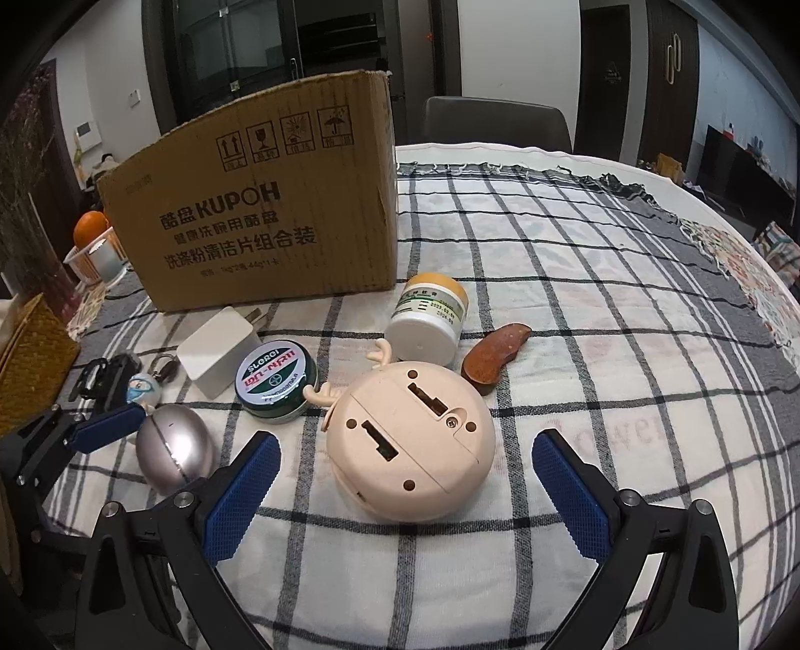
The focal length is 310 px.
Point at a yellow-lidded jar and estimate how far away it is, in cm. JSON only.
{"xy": [430, 320], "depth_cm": 14.8}
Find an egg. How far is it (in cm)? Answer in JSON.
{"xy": [173, 445], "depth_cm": 11.8}
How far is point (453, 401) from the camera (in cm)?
12.1
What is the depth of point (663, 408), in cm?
13.8
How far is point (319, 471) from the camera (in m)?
0.137
